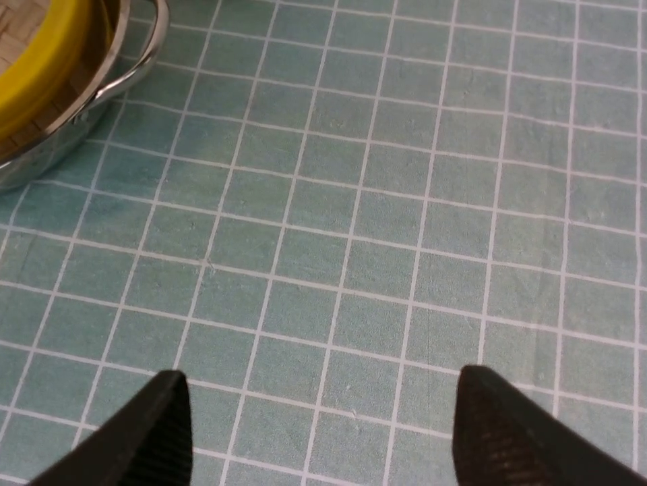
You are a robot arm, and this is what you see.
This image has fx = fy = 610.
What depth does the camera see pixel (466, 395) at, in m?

0.11 metres.

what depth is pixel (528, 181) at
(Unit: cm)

45 centimetres.

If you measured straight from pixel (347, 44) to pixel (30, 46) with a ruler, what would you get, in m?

0.24 metres.

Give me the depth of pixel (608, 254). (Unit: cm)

43 centimetres.

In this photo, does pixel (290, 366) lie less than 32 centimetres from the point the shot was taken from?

Nope.

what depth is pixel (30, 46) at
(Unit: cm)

40 centimetres.

